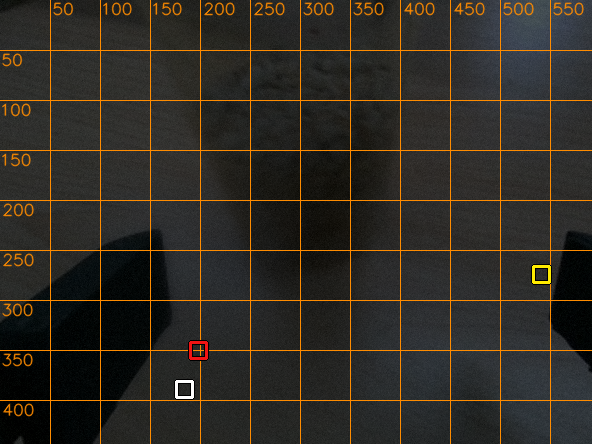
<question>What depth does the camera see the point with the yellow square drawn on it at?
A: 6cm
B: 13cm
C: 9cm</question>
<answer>B</answer>
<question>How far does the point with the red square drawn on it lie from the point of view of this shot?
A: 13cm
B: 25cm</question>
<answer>A</answer>
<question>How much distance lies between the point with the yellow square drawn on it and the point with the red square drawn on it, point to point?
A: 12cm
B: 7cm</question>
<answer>A</answer>
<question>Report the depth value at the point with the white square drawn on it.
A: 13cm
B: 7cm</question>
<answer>A</answer>
